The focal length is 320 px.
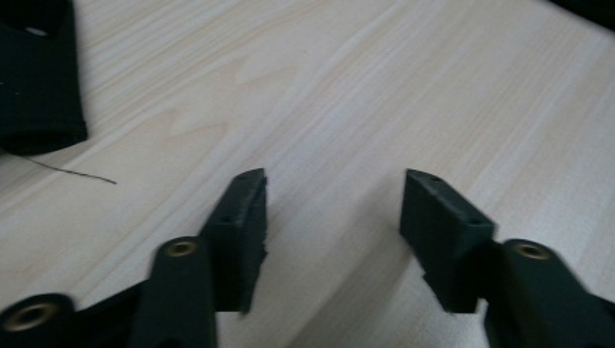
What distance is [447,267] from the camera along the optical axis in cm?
7.4

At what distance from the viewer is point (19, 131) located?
10.8cm

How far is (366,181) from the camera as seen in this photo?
12.1cm

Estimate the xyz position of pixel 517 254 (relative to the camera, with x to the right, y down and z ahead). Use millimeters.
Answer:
(43, 16, 64)

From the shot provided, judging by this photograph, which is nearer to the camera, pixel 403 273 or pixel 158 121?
pixel 403 273

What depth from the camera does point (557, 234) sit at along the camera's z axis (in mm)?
113

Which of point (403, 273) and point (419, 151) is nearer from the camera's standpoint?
point (403, 273)

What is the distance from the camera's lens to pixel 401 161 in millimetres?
125

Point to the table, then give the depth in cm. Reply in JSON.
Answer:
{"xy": [377, 87], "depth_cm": 14.1}

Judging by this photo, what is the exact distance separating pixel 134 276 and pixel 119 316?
0.05 m

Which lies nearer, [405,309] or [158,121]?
[405,309]

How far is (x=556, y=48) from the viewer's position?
0.15 meters

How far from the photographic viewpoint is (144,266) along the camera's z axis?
0.350 ft

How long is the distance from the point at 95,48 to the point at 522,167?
0.648ft

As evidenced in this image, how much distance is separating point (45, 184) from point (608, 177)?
0.713 feet

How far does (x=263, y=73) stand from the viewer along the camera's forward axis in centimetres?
14.3

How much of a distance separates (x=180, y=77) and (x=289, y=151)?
0.207ft

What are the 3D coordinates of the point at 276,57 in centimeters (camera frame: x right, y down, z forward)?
(-1.5, -5.5, 14.8)
